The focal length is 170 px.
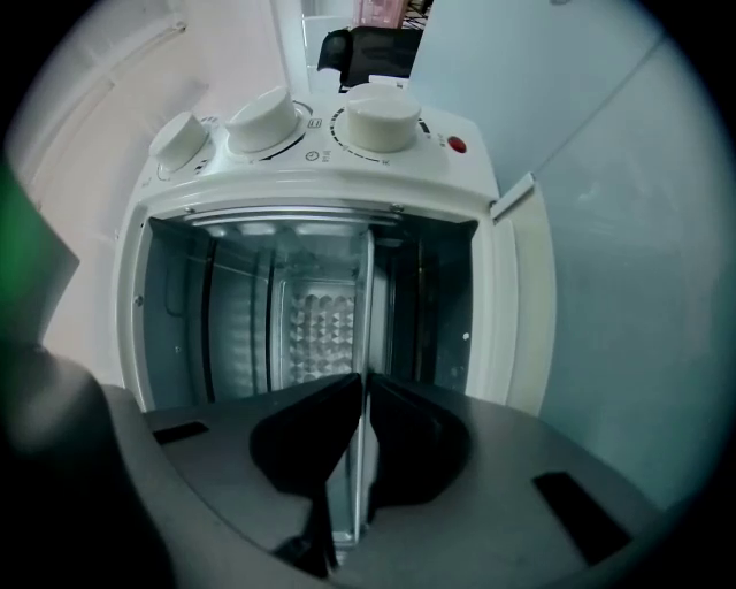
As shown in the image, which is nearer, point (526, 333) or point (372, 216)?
point (526, 333)

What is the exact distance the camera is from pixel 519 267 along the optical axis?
6.2cm

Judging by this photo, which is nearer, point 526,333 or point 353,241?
point 526,333

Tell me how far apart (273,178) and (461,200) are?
0.09 meters

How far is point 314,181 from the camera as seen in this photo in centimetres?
6.7

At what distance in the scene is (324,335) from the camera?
30.0 centimetres

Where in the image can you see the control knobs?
(381, 114)

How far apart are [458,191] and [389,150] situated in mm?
38

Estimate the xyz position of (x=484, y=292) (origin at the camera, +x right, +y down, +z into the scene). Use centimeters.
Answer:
(5.7, 0.0, 7.7)

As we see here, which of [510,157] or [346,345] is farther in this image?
[346,345]

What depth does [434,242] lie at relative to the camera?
0.389 ft

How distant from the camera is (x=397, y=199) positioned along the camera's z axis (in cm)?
7.4

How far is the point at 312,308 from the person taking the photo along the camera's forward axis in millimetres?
299

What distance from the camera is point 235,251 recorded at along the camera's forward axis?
14.7 centimetres

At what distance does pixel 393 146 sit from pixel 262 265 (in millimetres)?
221

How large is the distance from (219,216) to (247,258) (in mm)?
105

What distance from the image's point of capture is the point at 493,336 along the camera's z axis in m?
0.07

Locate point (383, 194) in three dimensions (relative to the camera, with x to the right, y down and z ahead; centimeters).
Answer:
(0.6, -4.4, 7.3)
